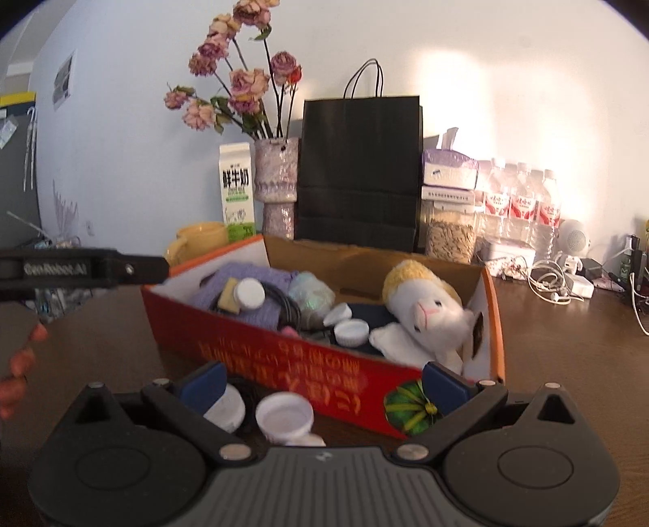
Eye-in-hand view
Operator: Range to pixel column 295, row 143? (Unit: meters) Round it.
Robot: 0.59 m
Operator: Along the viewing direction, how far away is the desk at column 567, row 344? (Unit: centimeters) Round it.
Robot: 29 cm
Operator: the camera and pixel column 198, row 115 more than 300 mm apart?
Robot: yep
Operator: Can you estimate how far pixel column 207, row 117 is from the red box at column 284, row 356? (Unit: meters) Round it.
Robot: 0.57 m
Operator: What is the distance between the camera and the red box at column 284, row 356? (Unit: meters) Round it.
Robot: 0.21 m
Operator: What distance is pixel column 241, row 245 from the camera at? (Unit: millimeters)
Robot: 411 mm
